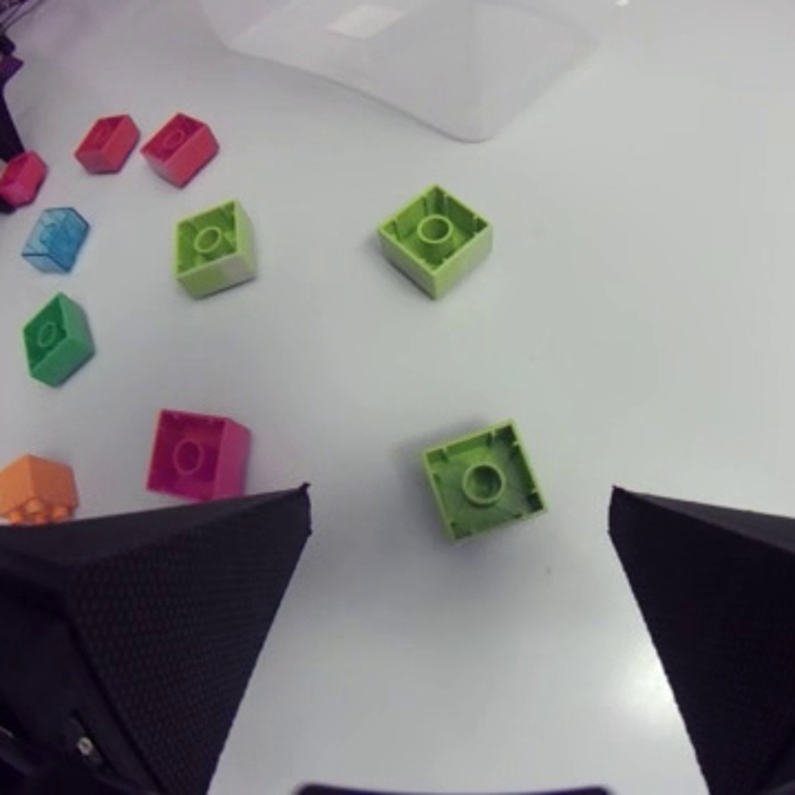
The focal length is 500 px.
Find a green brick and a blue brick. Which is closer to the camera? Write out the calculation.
Green brick: pixel (489, 495), depth ~ 15.8 cm
Blue brick: pixel (60, 228), depth ~ 20.2 cm
Depths: 15.8 < 20.2
Closer: green brick
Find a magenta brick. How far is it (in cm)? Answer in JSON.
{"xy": [199, 442], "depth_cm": 15.9}
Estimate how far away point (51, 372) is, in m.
0.179
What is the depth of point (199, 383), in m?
0.190
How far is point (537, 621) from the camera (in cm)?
15.7
